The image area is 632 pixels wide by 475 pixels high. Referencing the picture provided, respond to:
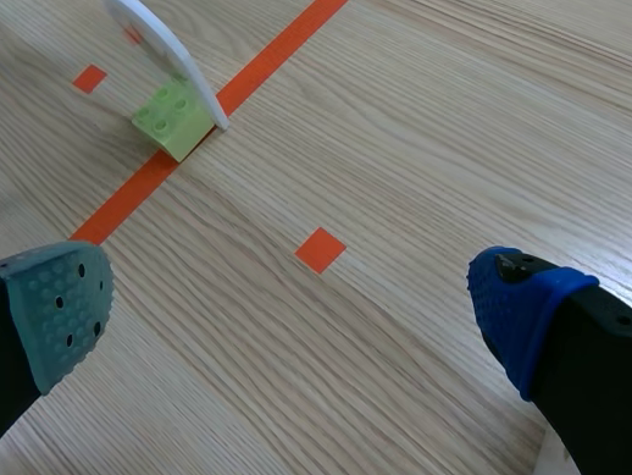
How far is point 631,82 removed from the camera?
25.4 centimetres

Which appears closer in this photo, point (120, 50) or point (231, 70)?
point (231, 70)

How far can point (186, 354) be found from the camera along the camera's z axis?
239 mm

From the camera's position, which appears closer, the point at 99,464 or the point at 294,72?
the point at 99,464

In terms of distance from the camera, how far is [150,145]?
11.86 inches

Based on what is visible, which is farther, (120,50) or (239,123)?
(120,50)

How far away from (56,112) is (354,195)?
0.220 metres

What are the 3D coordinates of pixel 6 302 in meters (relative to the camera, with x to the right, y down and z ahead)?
(-0.052, 0.011, 0.081)

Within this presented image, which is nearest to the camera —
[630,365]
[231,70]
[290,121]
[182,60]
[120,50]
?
[630,365]

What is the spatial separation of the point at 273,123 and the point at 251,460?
0.610 ft

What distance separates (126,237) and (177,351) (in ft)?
0.254

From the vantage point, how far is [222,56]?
323mm

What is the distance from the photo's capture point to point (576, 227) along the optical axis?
0.226m

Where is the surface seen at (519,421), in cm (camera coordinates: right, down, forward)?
(8.6, 7.8, 19.5)

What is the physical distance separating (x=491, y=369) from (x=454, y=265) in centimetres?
5.2

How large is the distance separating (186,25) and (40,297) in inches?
12.05

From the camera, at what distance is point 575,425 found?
0.083m

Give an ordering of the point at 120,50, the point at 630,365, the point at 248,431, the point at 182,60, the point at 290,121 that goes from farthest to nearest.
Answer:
the point at 120,50 > the point at 290,121 > the point at 182,60 > the point at 248,431 > the point at 630,365

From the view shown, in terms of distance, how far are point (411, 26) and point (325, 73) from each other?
6.4 cm

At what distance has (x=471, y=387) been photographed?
205 millimetres

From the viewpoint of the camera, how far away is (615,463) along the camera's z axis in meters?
0.073

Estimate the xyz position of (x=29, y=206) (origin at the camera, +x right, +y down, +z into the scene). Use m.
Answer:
(-0.177, -0.019, 0.300)

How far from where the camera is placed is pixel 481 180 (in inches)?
9.74
